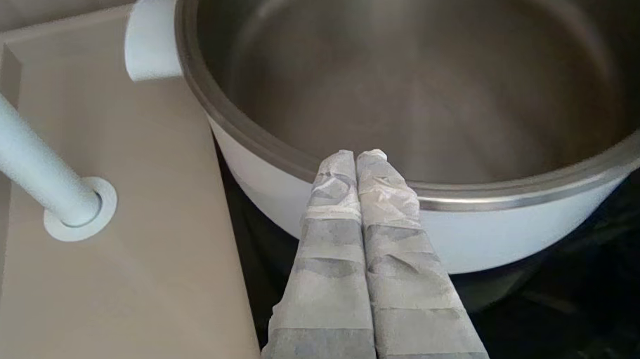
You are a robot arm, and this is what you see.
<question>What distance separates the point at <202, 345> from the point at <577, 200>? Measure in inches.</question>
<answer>9.3</answer>
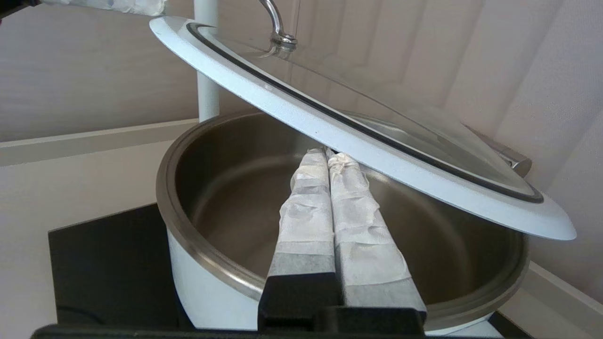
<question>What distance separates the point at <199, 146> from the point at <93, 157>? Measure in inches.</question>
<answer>9.6</answer>
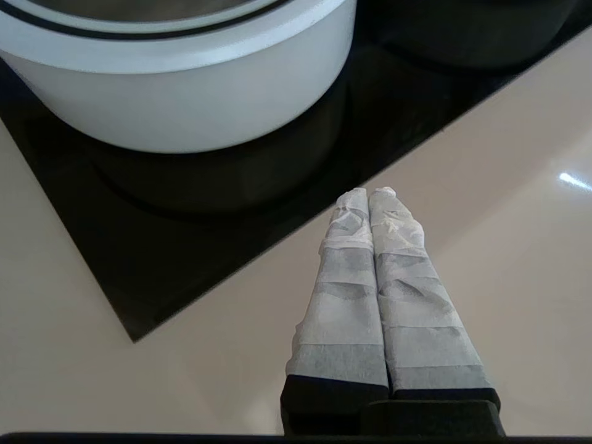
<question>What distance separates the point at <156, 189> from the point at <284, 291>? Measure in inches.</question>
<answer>5.7</answer>
